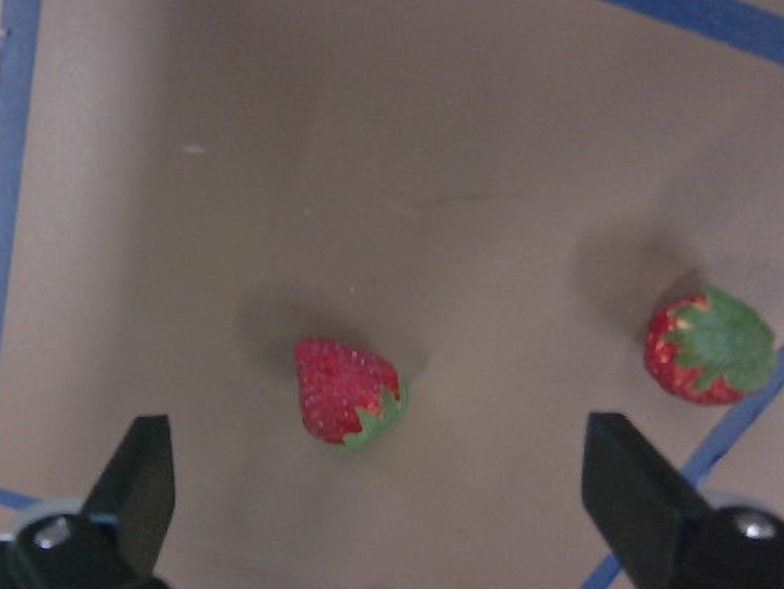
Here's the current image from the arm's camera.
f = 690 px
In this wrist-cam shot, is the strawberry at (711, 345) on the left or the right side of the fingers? The answer is right.
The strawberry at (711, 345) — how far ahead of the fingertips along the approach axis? Roughly 2.5 centimeters.
